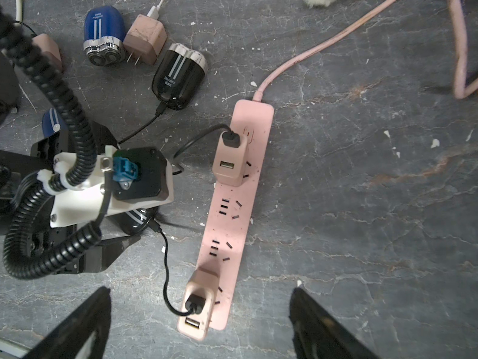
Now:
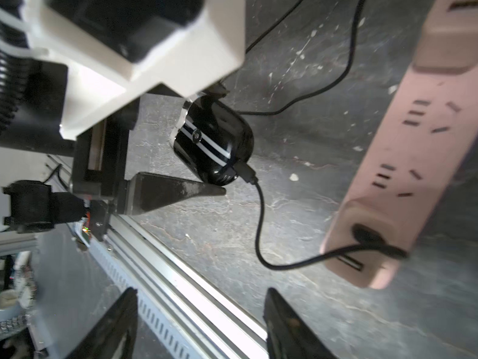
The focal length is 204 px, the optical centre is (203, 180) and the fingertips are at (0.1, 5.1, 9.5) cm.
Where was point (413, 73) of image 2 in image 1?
[219, 183]
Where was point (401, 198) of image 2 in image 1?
[224, 262]
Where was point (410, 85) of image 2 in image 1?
[219, 190]
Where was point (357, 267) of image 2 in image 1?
[196, 325]
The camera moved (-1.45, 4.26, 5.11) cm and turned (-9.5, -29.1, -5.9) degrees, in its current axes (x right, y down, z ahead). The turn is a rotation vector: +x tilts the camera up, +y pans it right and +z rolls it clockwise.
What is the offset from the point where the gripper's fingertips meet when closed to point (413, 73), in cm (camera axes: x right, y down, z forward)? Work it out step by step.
Match in image 1: (219, 183)
Lens distortion: small, but non-square pixels can throw off triangulation
Depth ≈ 13.9 cm
Right of the camera ≈ 14.4 cm
Down from the camera ≈ -6.8 cm
From the fingertips = (right, down, depth) − fingertips = (14.4, -6.8, 13.9) − (0.1, 5.1, 9.5) = (14.3, -11.9, 4.4) cm
If I closed now, would that point be between the fingertips? no
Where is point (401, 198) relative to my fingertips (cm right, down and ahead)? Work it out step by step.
Match in image 1: (224, 262)
Lens distortion: small
Corrected for the turn = (224, 262) rotated by (9.5, 29.1, 5.9) degrees = (332, 244)
Shift in x = 332 − 401 = -69 px
Pixels from centre = 332 − 203 = 129 px
Depth = (focal length × move right − pixels from centre × move ahead) / shift = (204 × (-1.45) − 129 × 5.11) / (-69) = (-295.8 − 659.19) / (-69) = -954.99 / (-69) = 13.8 cm
Right of the camera = (x − centre x) × depth / focal length = (401 − 203) × 13.8 / 204 = 13.4 cm
Down from the camera = (y − centre y) × depth / focal length = (198 − 180) × 13.8 / 204 = 1.2 cm
From the fingertips = (right, down, depth) − fingertips = (13.4, 1.2, 13.8) − (0.1, 5.1, 9.5) = (13.3, -3.9, 4.3) cm
If I closed now, would that point be between the fingertips? no
